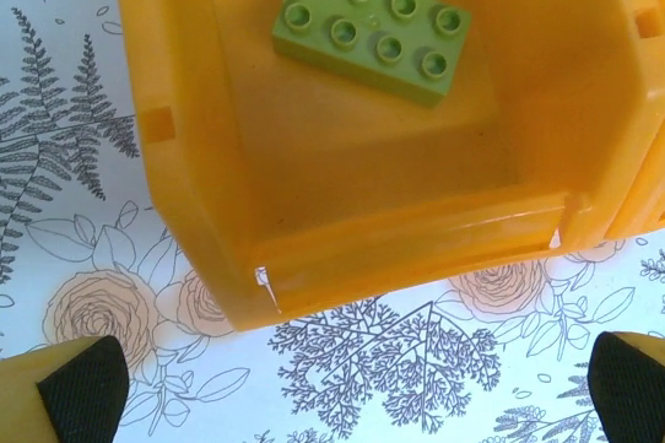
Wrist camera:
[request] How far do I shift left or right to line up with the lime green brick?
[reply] 0.002 meters left
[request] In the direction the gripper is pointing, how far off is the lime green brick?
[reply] 0.098 meters
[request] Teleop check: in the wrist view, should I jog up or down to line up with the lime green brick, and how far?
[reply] 0.050 meters up
